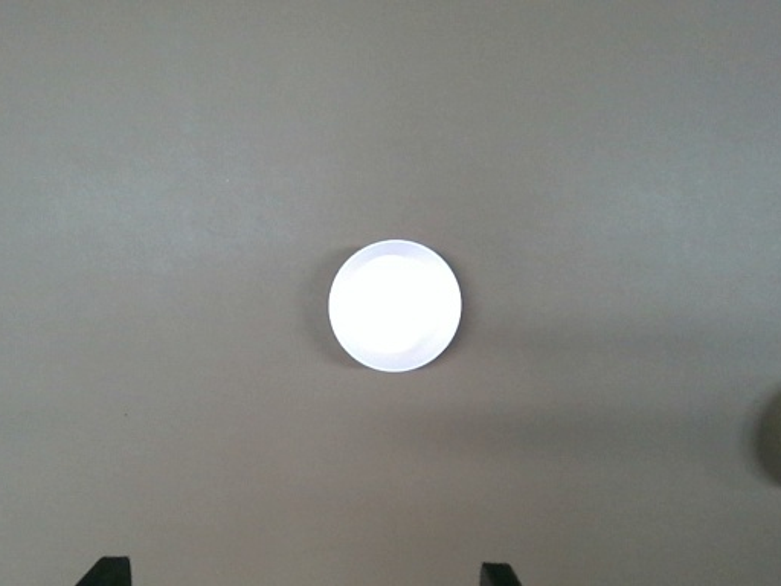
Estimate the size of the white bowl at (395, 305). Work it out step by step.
True size ≈ 12.4 cm
Opposite edges: (328, 306), (461, 306)
Apparent size = 461 − 328 = 133 px
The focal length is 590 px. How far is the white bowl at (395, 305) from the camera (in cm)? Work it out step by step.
Depth = focal length × true size ÷ apparent size = 590 × 12.4 ÷ 133 = 55.0 cm
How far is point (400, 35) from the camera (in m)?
0.534
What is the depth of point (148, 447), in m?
0.613
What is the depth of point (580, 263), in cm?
56.4
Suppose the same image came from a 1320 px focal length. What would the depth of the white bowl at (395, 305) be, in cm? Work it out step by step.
Depth = focal length × true size ÷ apparent size = 1320 × 12.4 ÷ 133 = 123.1 cm
